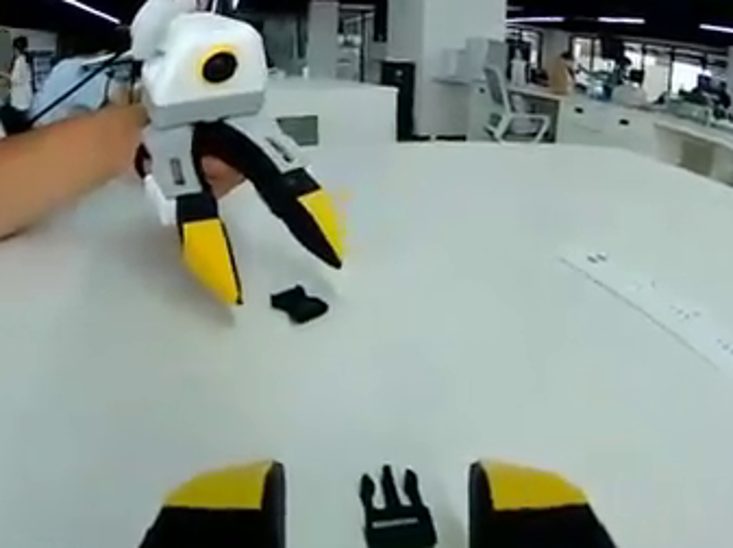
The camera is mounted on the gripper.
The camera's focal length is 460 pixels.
**Depth reading at point (473, 27)?**
4.229 meters

**What is the distance between the camera and point (70, 214)?**
0.410 meters

**quick check: point (309, 5) or point (90, 440) closer to cam?**
point (90, 440)

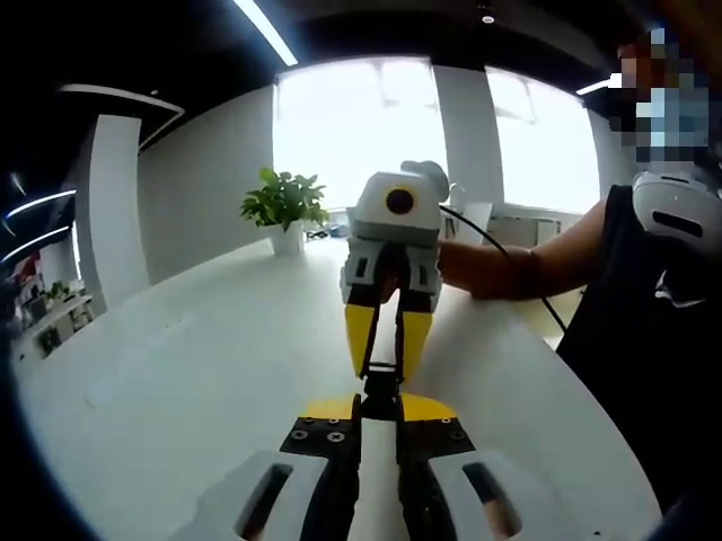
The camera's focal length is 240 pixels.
**Depth reading at point (554, 183)?**
1.930 meters

**What is the distance between the camera and point (390, 317)?**
0.351 meters

**quick check: point (287, 388) or point (478, 191) closer to cam?**
point (287, 388)

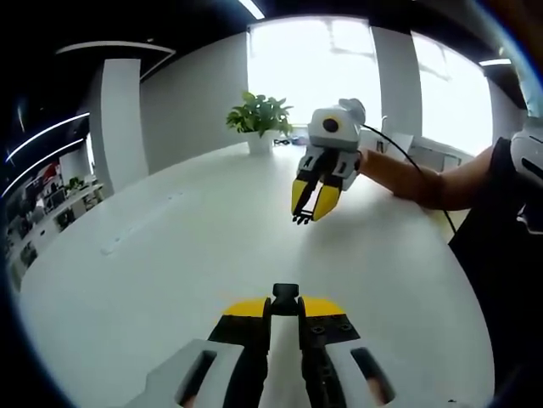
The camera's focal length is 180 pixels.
**Depth reading at point (196, 116)?**
2.166 meters

**What is the distance between the camera and point (372, 74)?**
1.551 meters

**quick check: point (297, 202) or point (351, 88) closer to cam?**
point (297, 202)

